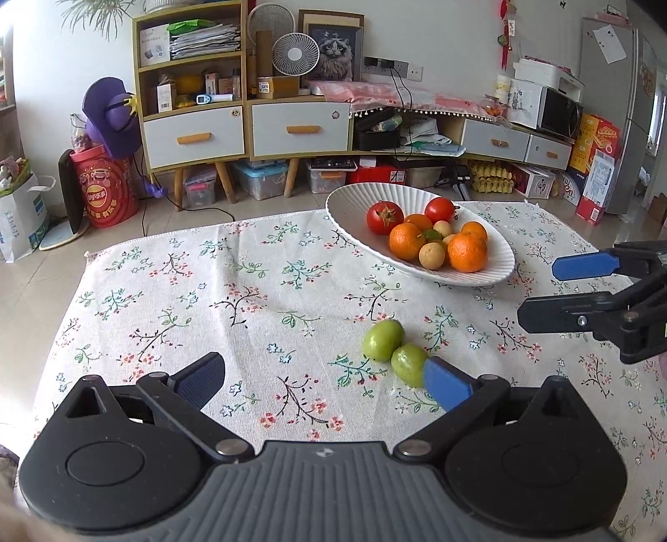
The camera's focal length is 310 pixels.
<question>What distance separates the spot at (489, 104) from the camera (inches)? Number only.</question>
<answer>49.2</answer>
<question>Please report the distance between the lens and the spot at (314, 45). (Unit: inches) Number only.</question>
<answer>35.4</answer>
<question>Would you say the spot at (105, 269) is behind the spot at (545, 337), depth-wise, from the camera's view? Yes or no?</question>
<answer>yes</answer>
<question>distance from the spot at (440, 191) to the floral cloth @ (250, 292) (inches)? Number only.</question>
<answer>50.7</answer>
<question>For this image, determine the depth of the floral cloth @ (250, 292). (Unit: inches) Number only.</question>
<answer>11.0</answer>
<question>depth of the spot at (440, 191)
(Unit: inches) Number only.</question>
<answer>52.1</answer>
<question>Depth to the spot at (500, 66), please. (Unit: inches) Number only.</question>
<answer>46.0</answer>
<question>Give the depth of the spot at (84, 317) relative to the camera. (Unit: inches) Number only.</question>
<answer>9.6</answer>
